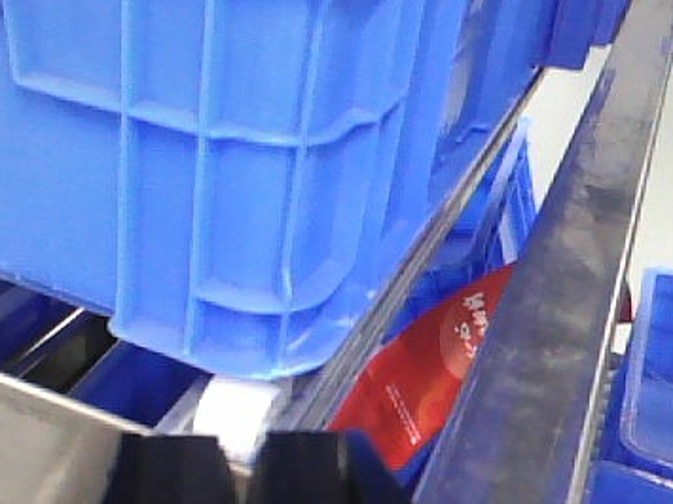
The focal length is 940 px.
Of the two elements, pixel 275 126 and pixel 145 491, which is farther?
pixel 275 126

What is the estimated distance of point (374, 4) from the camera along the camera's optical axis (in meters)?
0.269

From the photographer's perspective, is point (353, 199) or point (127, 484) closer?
point (127, 484)

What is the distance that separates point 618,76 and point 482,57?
0.140 meters

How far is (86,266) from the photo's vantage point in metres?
0.309

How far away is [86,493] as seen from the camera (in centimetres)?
27.0

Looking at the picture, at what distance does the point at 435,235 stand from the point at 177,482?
13.48 inches

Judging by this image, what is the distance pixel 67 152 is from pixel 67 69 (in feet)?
0.093

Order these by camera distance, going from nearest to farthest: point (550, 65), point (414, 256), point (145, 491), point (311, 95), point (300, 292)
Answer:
point (145, 491) < point (311, 95) < point (300, 292) < point (414, 256) < point (550, 65)

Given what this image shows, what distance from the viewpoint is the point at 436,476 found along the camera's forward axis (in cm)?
27.2

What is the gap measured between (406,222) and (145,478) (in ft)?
0.951

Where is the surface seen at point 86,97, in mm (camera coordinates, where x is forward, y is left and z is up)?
(270, 73, 45)

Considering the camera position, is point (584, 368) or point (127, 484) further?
point (584, 368)

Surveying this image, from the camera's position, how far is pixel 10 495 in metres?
0.280

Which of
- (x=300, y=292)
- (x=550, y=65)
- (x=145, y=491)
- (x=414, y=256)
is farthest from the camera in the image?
(x=550, y=65)

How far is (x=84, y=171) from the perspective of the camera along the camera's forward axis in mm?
291

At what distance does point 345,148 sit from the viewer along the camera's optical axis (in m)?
0.290

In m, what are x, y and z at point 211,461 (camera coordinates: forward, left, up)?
(0.107, 0.014, -0.024)

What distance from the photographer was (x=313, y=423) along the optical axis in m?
0.313

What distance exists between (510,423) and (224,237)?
102mm

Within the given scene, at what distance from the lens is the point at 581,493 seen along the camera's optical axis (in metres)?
0.271

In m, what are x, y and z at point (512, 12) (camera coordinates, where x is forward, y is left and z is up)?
(0.503, -0.090, 0.124)

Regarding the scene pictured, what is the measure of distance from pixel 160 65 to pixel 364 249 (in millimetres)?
106
